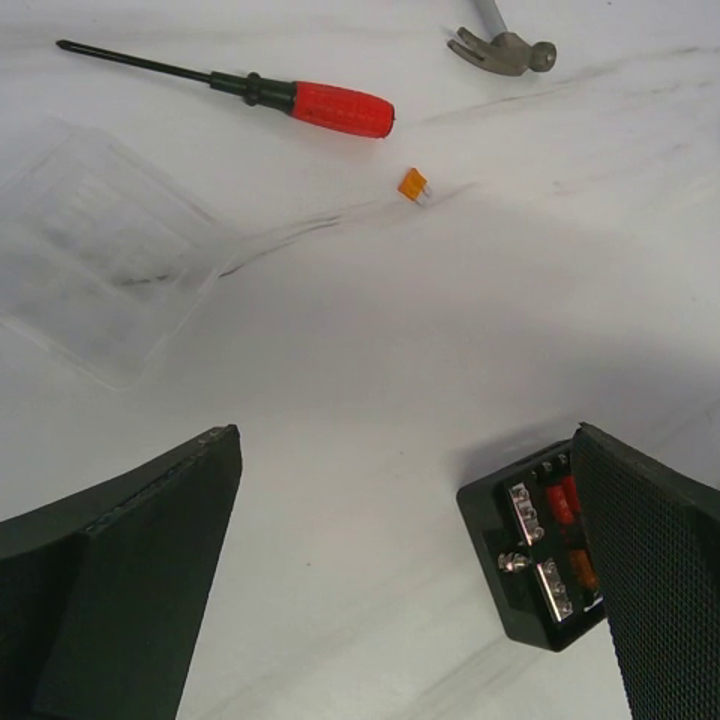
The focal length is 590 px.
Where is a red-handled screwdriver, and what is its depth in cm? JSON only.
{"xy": [326, 105], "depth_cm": 31.1}
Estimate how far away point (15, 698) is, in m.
0.070
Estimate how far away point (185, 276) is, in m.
0.271
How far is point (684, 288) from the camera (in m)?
0.443
